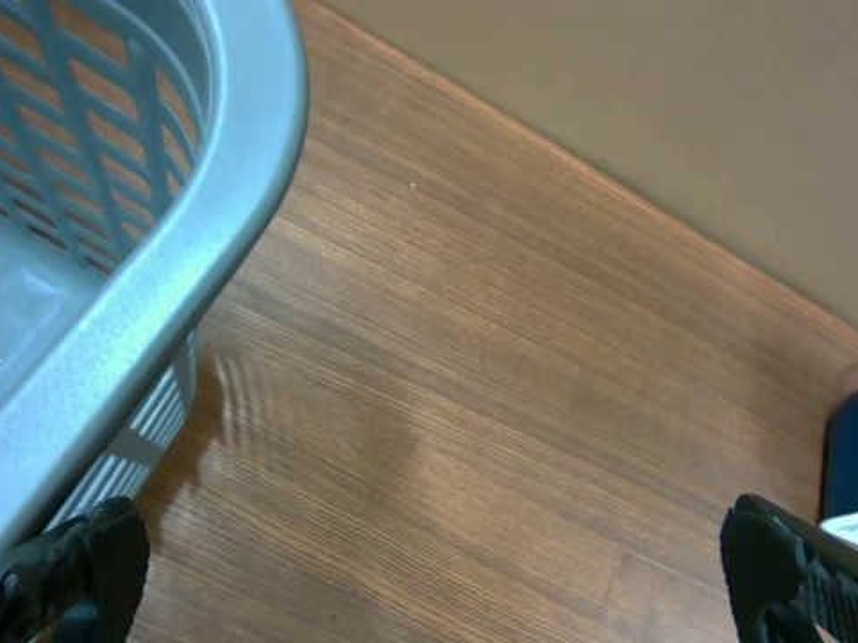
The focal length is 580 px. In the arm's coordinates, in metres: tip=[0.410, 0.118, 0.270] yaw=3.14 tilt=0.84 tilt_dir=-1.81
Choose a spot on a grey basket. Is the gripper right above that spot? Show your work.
Grey basket: pixel (84, 125)
Spot straight below the gripper: (317, 533)
Error right in the image ≈ -0.106 m
Error up in the image ≈ 0.138 m
Image right, in the arm's axes = (cos(yaw), sin(yaw)) = (cos(3.14), sin(3.14)) = (-1.000, 0.002)
Image up, in the arm's axes = (-sin(yaw), cos(yaw)) = (-0.002, -1.000)
Move = error right · image right + error up · image up = -0.106 · (-1.000, 0.002) + 0.138 · (-0.002, -1.000) = (0.106, -0.138) m
Goal = tip + move = (0.410, 0.118) + (0.106, -0.138) = (0.516, -0.020) m
Length of the move = √(0.106² + (-0.138)²) = 0.174 m
Lined up (within 0.02 m)? 0.174 ≥ 0.02, so no
